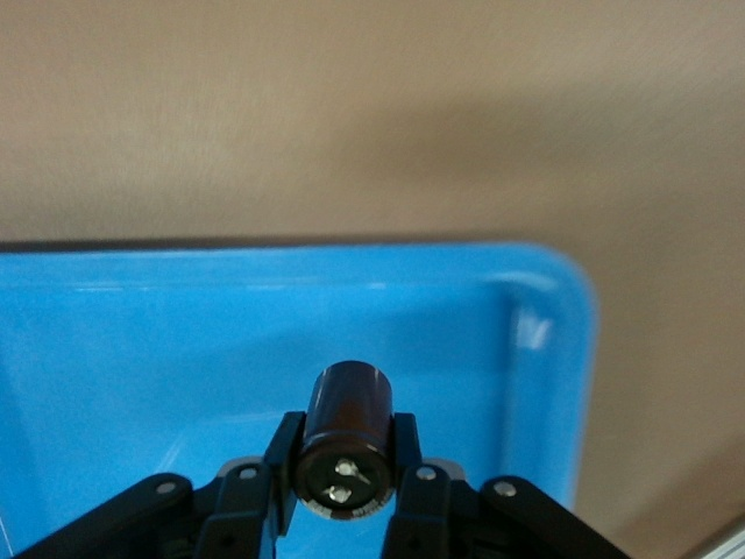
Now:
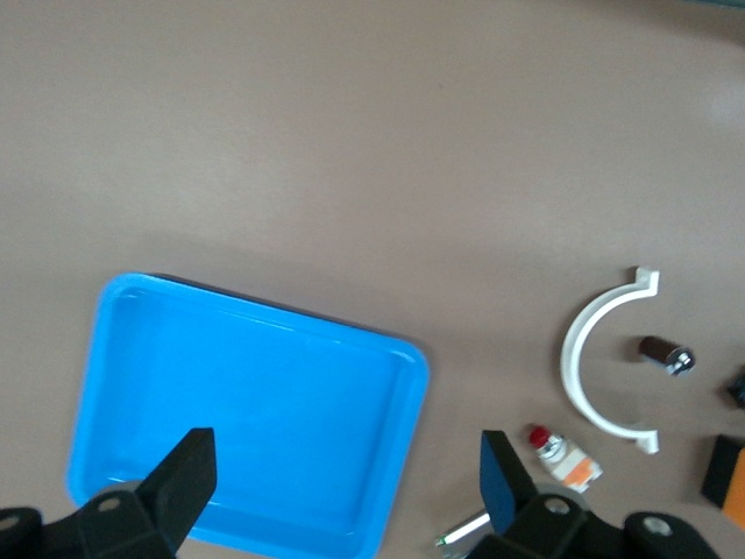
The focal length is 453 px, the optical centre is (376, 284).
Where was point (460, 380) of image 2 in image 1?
[653, 291]
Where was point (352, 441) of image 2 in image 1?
hidden
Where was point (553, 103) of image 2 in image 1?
out of view
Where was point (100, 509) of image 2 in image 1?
on the gripper
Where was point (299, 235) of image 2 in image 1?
[202, 56]
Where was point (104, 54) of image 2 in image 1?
out of view
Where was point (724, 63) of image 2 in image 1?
out of view
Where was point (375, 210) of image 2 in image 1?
out of view
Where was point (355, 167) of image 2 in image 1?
out of view
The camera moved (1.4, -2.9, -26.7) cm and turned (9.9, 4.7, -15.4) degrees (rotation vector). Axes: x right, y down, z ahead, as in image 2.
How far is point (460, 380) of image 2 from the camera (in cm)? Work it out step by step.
Same point in image 1: (653, 291)
Lens distortion: small
Without the rotation = (653, 291) rotated by (-9.9, -4.7, 15.4) degrees = (590, 435)
Shift in x = 590 - 460 = 130 px
Pixels from centre = 590 - 376 = 214 px
Depth = (focal length · move right - pixels from centre · move ahead) / shift = (453 · 1.4 - 214 · (-26.7)) / 130 = (634.2 - (-5713.8)) / 130 = 6348 / 130 = 48.8 cm
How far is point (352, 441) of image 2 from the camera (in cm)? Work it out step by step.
Same point in image 1: hidden, so can't triangulate
Depth ≈ 48.9 cm
